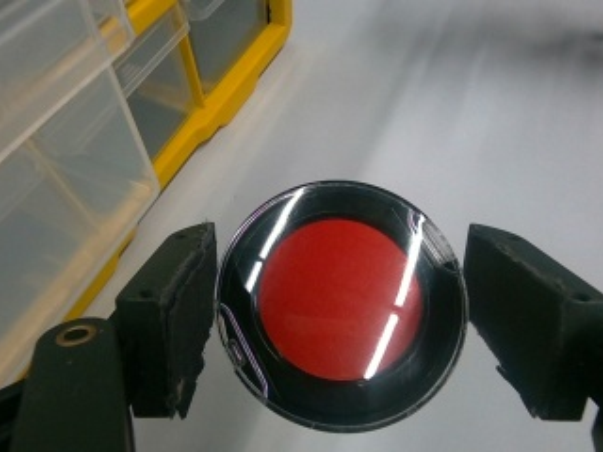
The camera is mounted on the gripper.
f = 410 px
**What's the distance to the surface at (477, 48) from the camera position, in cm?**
39.4

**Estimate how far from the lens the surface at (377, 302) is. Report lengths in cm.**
8.4

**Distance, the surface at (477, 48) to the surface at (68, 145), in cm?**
37.0

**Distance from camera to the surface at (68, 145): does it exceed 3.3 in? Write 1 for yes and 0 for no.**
1

